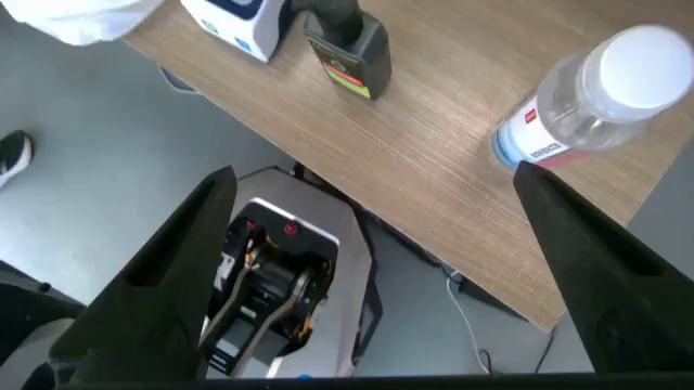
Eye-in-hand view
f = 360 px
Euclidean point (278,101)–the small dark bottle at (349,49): 0.132 m
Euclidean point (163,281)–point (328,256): 0.836 m
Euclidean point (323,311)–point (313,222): 0.229 m
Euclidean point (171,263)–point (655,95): 0.217 m
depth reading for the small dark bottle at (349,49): 0.287 m
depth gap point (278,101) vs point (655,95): 0.224 m
